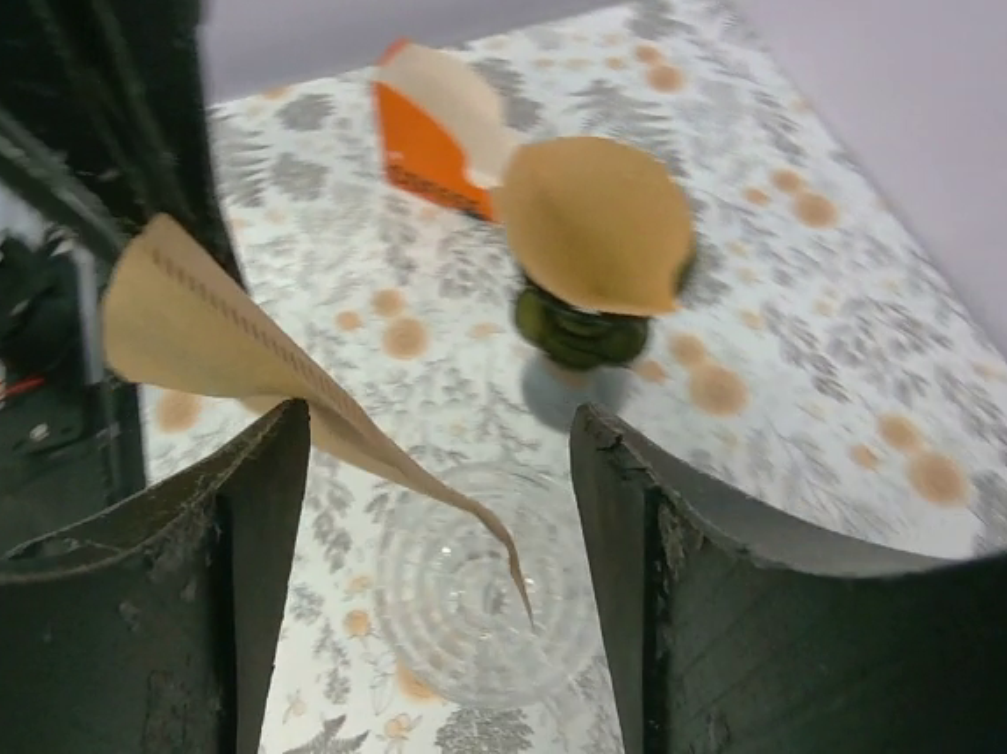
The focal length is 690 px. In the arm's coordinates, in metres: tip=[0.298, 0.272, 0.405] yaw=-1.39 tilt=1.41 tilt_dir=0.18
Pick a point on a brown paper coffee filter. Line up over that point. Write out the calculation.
Brown paper coffee filter: pixel (593, 211)
Where the gripper would land: (457, 633)
Error right in the image ~ 0.085 m
Error up in the image ~ 0.200 m
Image right, in the arm's axes = (cos(yaw), sin(yaw)) = (cos(-1.39), sin(-1.39)) = (0.180, -0.984)
Image up, in the arm's axes = (-sin(yaw), cos(yaw)) = (0.984, 0.180)
Move = error right * image right + error up * image up = 0.085 * (0.180, -0.984) + 0.200 * (0.984, 0.180) = (0.212, -0.048) m
New position = tip + move = (0.298, 0.272) + (0.212, -0.048) = (0.510, 0.224) m
Length of the move = sqrt(0.212**2 + (-0.048)**2) = 0.217 m
Already lined up (within 0.02 m)? 0.217 >= 0.02, so no
